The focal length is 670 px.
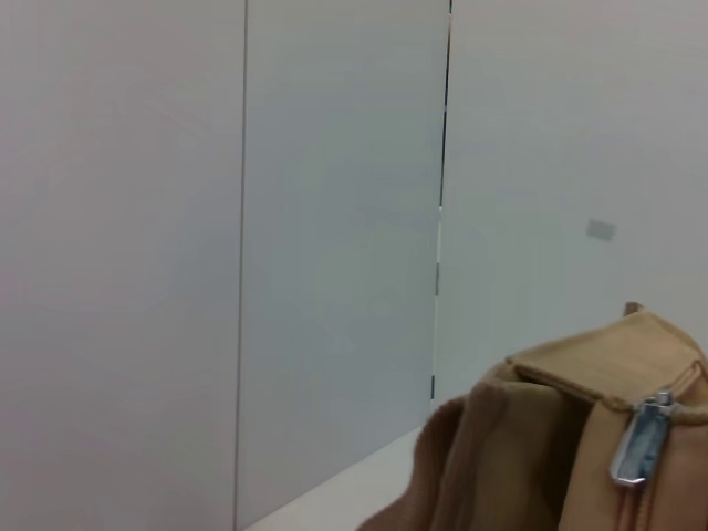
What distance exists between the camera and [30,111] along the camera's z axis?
0.370m

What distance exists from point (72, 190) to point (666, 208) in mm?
641

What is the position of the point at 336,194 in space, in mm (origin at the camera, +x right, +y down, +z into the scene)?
(-9, -72, 652)

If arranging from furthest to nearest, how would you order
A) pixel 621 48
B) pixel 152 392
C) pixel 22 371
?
pixel 621 48, pixel 152 392, pixel 22 371

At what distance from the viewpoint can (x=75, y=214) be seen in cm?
40.1

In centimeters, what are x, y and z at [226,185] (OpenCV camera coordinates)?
(-9.1, -6.3, 51.0)

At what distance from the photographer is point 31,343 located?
0.387 meters

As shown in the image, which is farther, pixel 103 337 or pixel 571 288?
pixel 571 288

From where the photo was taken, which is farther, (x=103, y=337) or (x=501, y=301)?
(x=501, y=301)

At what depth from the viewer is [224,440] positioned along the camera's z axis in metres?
0.541

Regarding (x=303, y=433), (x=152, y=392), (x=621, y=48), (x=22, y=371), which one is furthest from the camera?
(x=621, y=48)

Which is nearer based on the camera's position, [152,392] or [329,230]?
[152,392]

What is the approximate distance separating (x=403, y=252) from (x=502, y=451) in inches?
24.38

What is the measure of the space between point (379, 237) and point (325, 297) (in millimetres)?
123

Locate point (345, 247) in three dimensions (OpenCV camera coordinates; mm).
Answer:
(-1, -21, 677)

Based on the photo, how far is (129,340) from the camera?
447mm

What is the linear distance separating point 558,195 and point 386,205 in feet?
0.738

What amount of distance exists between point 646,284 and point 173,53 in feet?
1.941

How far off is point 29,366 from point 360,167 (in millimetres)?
391

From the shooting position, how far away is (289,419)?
0.619m

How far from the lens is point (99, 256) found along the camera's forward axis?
1.373ft

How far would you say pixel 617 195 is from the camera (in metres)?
0.791

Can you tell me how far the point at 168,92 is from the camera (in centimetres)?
45.3
